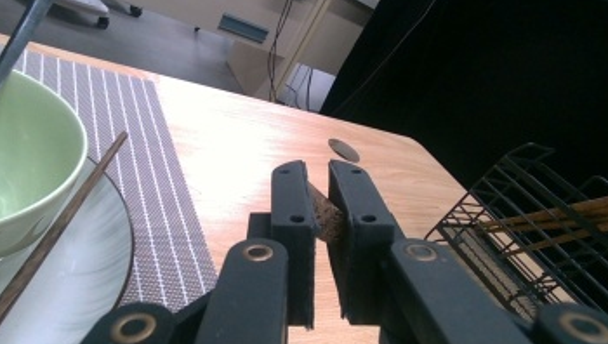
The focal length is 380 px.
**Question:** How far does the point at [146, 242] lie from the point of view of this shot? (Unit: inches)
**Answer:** About 9.2 inches

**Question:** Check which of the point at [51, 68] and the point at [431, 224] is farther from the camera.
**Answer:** The point at [431, 224]

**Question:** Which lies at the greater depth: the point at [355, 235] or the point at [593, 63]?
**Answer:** The point at [593, 63]

